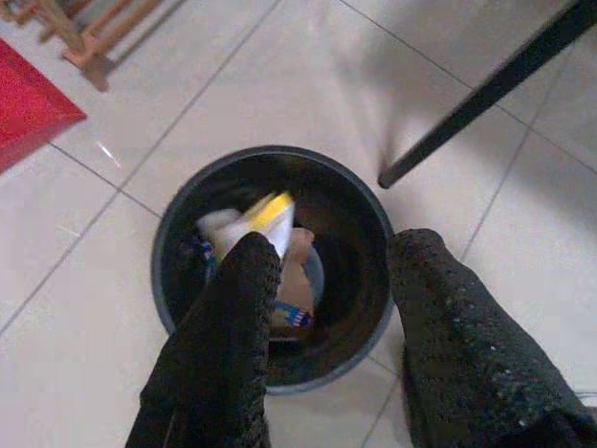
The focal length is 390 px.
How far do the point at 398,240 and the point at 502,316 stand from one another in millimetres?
34

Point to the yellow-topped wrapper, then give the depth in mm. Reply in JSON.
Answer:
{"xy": [265, 219], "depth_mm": 503}

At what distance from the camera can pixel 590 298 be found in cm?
72.0

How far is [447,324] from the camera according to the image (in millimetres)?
67

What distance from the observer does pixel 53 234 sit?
0.603m

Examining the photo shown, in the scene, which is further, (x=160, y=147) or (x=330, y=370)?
(x=160, y=147)

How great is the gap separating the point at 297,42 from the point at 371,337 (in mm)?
563

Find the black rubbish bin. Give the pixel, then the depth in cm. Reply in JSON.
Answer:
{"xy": [176, 234], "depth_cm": 42.0}

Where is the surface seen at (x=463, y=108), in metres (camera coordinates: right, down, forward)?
(0.184, -0.129, 0.428)

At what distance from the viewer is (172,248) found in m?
0.417

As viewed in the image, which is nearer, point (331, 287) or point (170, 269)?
point (170, 269)

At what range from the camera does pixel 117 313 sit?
0.593 meters

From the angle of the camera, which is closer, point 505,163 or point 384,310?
point 384,310

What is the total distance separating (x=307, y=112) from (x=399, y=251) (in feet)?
2.100

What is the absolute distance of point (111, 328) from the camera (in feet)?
1.929

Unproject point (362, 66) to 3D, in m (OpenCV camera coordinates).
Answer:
(0.121, -0.300, 0.734)

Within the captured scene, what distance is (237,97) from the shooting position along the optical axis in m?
0.693

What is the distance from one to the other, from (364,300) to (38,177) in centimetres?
53.7

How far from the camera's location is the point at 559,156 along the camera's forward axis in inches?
30.25
